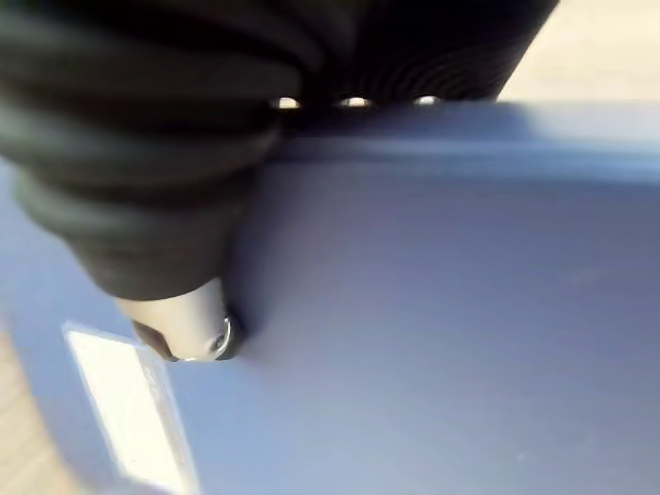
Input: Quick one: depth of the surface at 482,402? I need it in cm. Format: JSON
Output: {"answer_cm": 7.8}
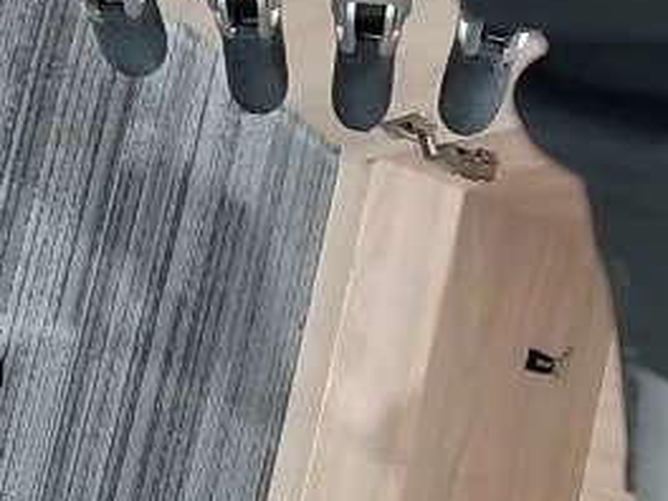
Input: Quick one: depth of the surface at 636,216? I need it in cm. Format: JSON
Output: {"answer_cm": 7.0}
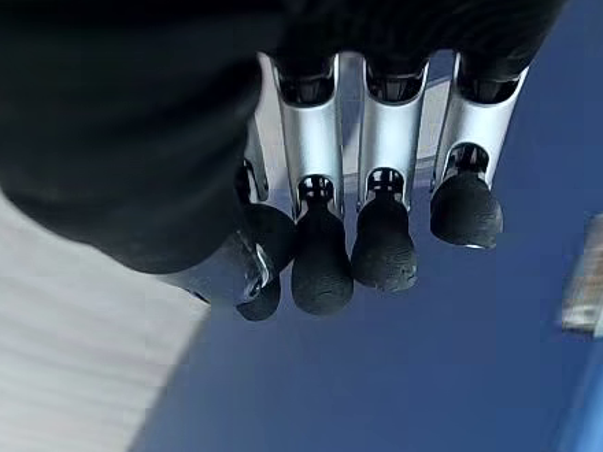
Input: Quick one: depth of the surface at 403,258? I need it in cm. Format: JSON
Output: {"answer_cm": 11.4}
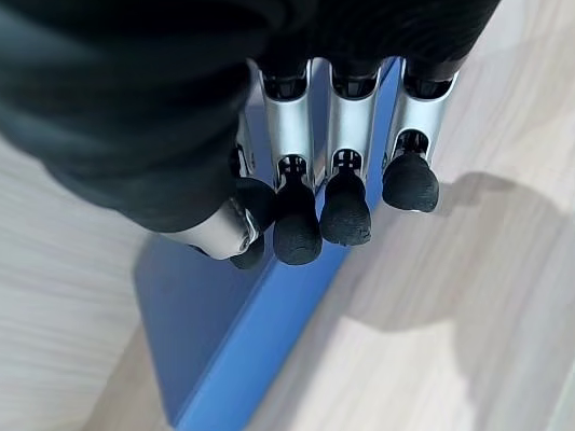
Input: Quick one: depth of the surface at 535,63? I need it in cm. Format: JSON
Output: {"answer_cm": 22.1}
